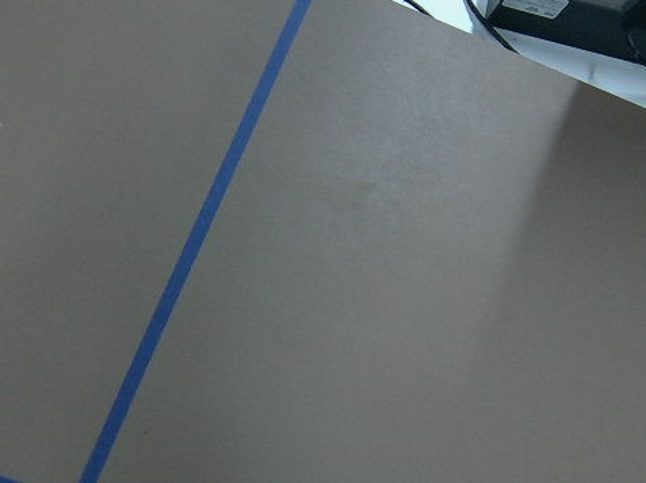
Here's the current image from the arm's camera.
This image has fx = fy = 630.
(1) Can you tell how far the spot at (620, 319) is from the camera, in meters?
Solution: Roughly 0.439 meters.
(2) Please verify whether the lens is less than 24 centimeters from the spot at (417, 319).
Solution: No.
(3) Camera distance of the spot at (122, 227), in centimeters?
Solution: Roughly 41.7 centimeters.
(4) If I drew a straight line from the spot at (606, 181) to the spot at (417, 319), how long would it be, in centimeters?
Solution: Roughly 17.8 centimeters.
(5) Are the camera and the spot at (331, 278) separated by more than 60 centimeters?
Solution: No.
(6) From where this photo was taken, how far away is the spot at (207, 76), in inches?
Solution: Roughly 17.3 inches.
